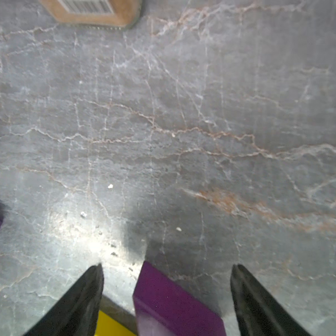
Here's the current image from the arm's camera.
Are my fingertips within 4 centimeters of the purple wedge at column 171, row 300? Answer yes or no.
Yes.
